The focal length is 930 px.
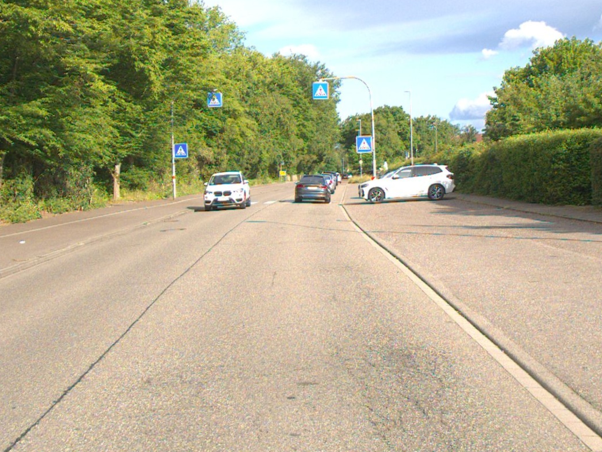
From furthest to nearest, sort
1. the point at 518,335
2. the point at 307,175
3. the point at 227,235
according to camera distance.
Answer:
1. the point at 307,175
2. the point at 227,235
3. the point at 518,335

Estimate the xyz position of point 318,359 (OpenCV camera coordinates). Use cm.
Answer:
(14, 102, 752)

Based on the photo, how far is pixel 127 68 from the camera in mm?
48592

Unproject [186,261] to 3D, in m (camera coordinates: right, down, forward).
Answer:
(-1.96, 0.58, 15.96)

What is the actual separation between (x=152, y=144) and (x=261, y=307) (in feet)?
153

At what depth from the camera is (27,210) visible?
31.8m

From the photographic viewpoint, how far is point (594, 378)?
6.64 metres

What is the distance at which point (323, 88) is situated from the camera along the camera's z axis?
4687cm

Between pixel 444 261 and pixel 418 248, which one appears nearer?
pixel 444 261

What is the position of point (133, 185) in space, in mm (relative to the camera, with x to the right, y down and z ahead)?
(-9766, -2256, 54081)

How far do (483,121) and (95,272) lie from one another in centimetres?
4426

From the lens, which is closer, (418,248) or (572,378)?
(572,378)

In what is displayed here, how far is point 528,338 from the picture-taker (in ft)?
26.9

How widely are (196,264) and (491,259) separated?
4.78 metres

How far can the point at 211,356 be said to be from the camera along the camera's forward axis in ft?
25.1

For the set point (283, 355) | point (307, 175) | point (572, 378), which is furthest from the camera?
point (307, 175)

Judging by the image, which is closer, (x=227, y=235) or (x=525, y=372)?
(x=525, y=372)

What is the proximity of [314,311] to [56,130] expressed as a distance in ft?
82.8

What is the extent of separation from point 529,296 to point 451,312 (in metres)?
1.33

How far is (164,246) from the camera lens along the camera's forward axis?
19433 millimetres

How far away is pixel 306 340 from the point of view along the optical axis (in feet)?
26.9

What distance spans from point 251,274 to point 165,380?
672cm

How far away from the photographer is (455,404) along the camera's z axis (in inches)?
239
